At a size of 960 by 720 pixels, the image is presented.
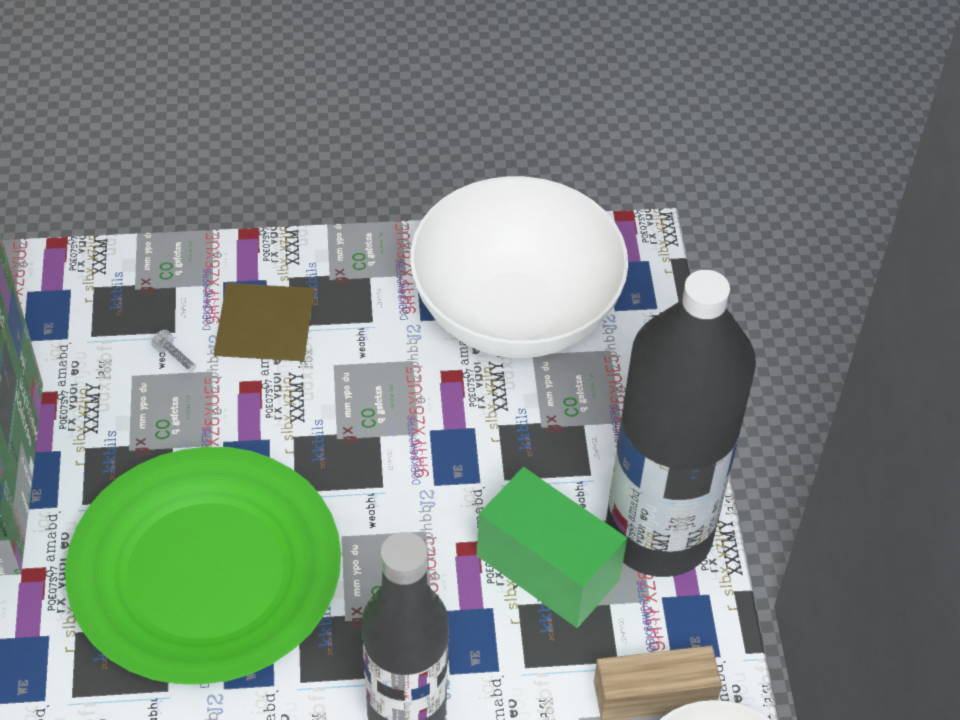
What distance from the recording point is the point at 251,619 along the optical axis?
141.3 centimetres

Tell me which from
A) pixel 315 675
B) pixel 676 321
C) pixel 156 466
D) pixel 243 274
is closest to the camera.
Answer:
pixel 676 321

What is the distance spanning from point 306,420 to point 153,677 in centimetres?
26.8

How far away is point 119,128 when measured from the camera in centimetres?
281.9

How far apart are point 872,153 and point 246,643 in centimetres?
172.0

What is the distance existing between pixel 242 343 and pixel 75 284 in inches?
6.54

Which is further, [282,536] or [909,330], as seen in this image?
[909,330]

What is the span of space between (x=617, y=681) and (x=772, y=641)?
1.009m

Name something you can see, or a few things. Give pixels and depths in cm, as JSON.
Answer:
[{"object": "block", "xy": [655, 682], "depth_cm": 135.1}, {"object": "bottle", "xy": [405, 637], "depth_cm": 123.6}]

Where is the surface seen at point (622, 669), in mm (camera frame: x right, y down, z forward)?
(106, 230, 1356)

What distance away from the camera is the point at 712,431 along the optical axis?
1290 millimetres

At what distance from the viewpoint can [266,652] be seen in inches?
54.49

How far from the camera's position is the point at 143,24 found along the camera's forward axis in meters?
2.958

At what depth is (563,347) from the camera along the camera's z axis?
1.525 m

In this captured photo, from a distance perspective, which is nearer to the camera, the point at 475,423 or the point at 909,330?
the point at 475,423

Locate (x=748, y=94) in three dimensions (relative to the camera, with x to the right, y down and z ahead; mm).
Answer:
(426, -421, 2897)

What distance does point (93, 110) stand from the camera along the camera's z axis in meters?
2.841

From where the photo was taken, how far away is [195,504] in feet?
4.836
